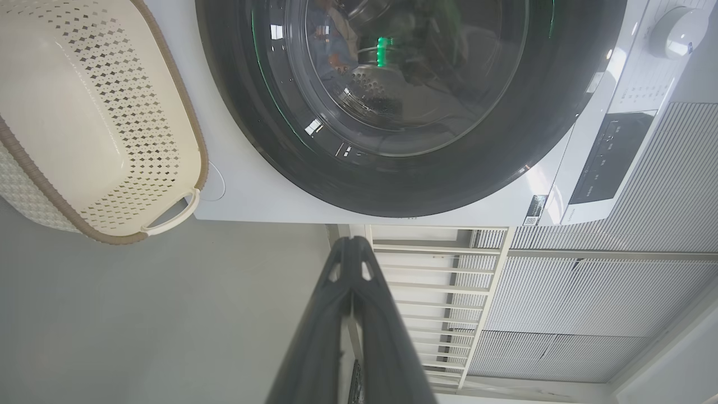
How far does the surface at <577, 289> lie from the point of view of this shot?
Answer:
Somewhere near 1579 mm.
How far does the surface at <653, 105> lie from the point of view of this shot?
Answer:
Somewhere near 325 mm.
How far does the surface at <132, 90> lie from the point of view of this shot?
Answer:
Somewhere near 387 mm.
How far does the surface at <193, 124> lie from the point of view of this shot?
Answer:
Somewhere near 421 mm.
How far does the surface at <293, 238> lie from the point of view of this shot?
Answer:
Somewhere near 1074 mm.
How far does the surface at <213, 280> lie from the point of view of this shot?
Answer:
Somewhere near 642 mm.
